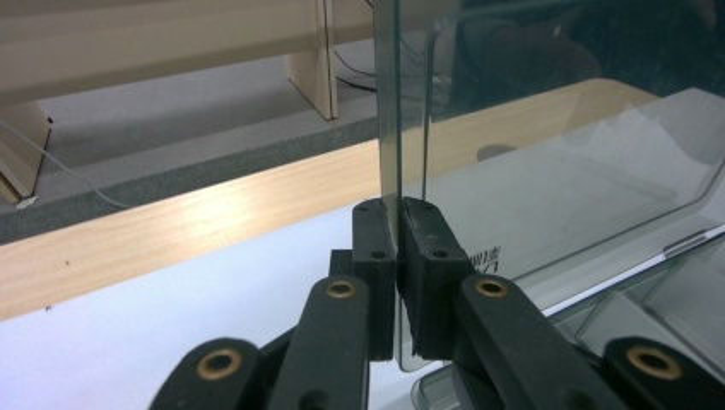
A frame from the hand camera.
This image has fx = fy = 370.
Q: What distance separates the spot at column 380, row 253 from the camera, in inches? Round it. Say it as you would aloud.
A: three inches
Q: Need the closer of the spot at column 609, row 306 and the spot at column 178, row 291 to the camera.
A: the spot at column 609, row 306
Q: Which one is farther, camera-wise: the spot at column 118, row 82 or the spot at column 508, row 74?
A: the spot at column 118, row 82
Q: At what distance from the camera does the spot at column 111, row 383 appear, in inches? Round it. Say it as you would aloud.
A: seven inches
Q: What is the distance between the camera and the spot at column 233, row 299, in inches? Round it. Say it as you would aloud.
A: eight inches
